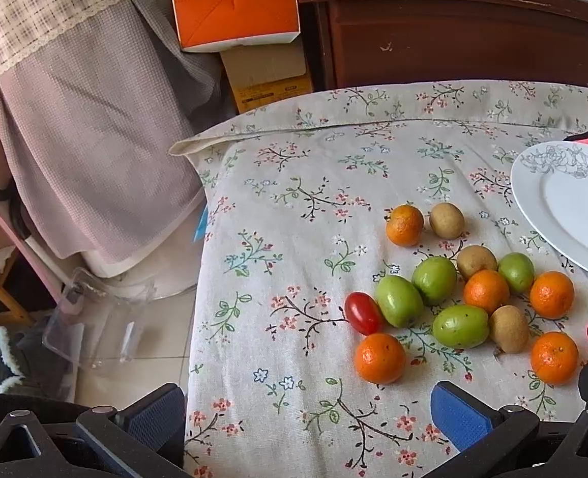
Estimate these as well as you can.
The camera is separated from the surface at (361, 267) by 27.4cm.
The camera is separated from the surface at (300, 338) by 23.9cm.
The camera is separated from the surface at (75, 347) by 63.7cm.
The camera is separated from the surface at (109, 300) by 71.9cm.
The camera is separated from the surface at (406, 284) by 22.9cm.
